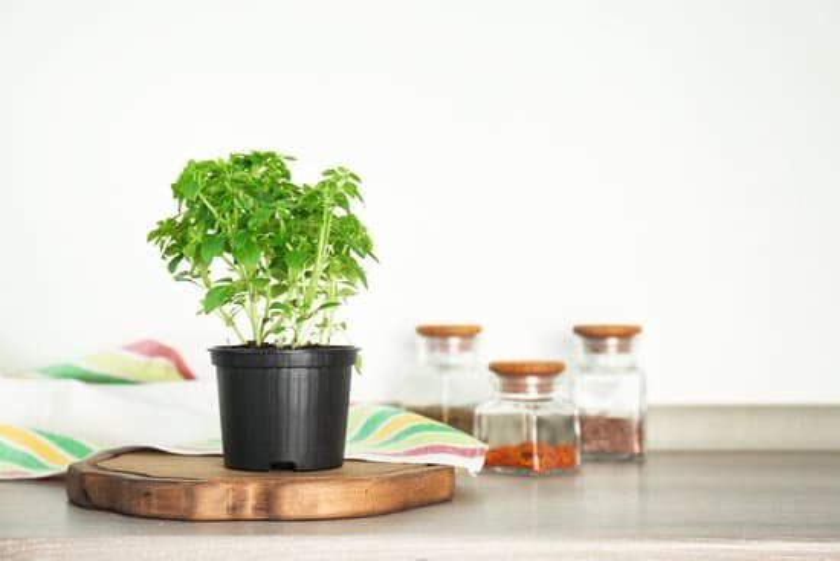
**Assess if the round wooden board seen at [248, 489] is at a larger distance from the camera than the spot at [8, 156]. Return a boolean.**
False

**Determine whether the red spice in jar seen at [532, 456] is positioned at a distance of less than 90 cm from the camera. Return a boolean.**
False

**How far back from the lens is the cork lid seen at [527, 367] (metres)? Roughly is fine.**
1.68

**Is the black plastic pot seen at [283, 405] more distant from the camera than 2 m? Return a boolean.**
False

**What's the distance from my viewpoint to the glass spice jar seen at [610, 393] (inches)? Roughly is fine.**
71

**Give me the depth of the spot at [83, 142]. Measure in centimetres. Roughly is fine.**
188

